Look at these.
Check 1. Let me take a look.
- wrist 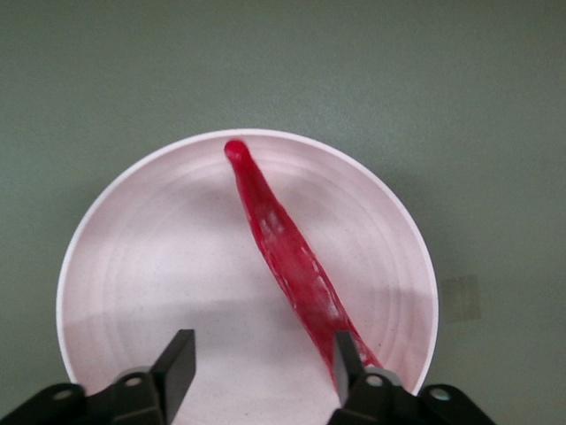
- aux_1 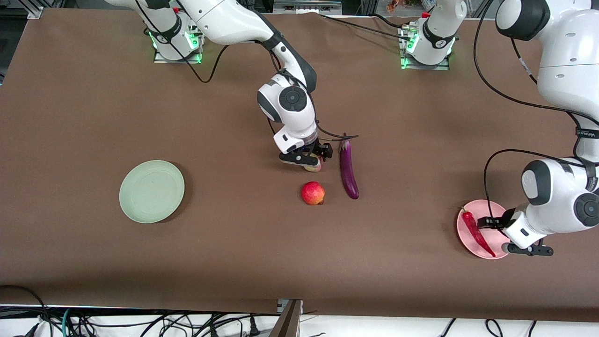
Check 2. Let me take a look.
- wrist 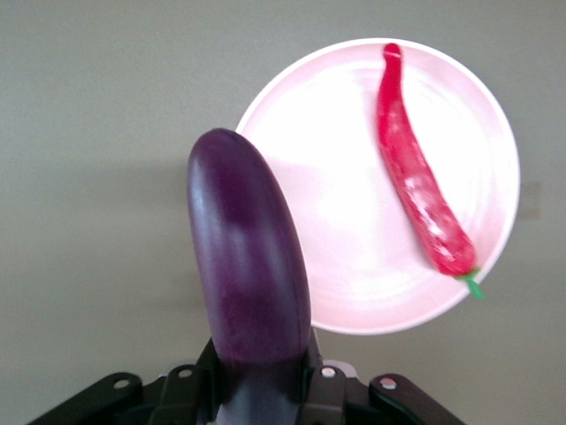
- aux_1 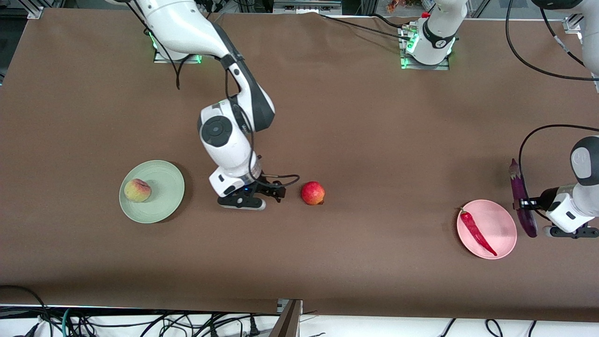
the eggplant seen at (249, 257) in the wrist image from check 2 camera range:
10.4 centimeters
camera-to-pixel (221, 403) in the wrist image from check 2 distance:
12.6 centimeters
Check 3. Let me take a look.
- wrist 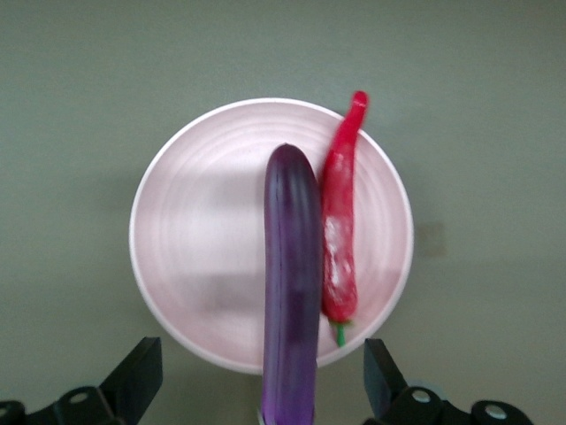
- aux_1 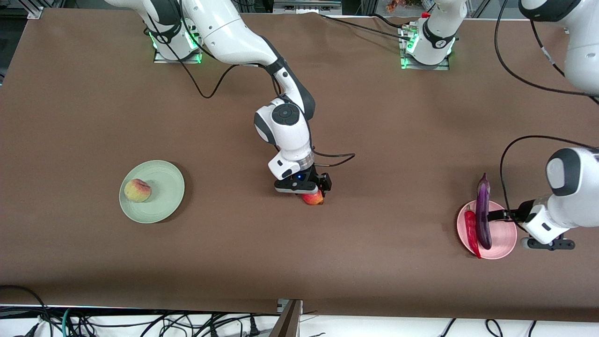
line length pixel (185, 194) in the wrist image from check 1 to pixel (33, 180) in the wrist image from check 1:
8.9 centimeters
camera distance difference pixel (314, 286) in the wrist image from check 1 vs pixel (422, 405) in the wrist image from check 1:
7.8 centimeters
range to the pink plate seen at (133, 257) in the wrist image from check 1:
19.1 centimeters
